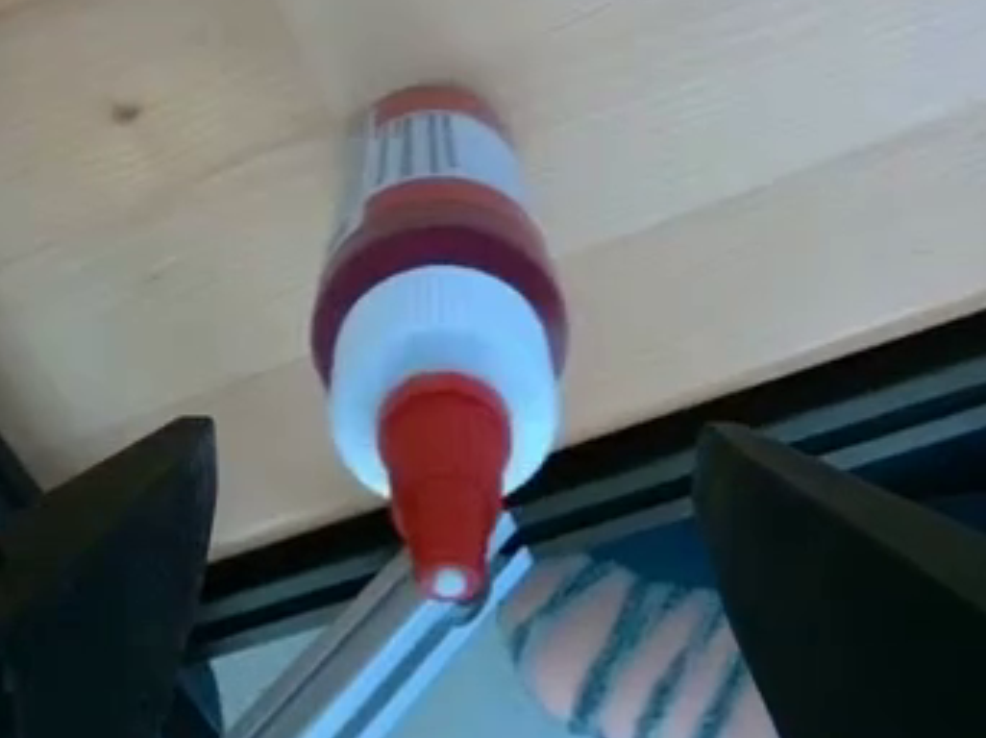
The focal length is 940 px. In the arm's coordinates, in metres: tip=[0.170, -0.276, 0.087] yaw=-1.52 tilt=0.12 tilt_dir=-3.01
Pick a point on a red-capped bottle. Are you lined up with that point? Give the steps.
Red-capped bottle: at (428, 335)
Spot straight below the gripper: (452, 460)
Error right in the picture ≈ -0.003 m
Error up in the picture ≈ 0.017 m
Picture right, in the arm's axes = (cos(yaw), sin(yaw)) = (cos(-1.52), sin(-1.52)) = (0.051, -0.999)
Picture up, in the arm's axes = (-sin(yaw), cos(yaw)) = (0.999, 0.051)
Move = error right × picture right + error up × picture up = -0.003 × (0.051, -0.999) + 0.017 × (0.999, 0.051) = (0.017, 0.004) m
Target = tip + move = (0.170, -0.276) + (0.017, 0.004) = (0.187, -0.272) m
Distance to move = √(0.017² + 0.004²) = 0.017 m
Lined up (within 0.02 m)? 0.017 < 0.02, so yes
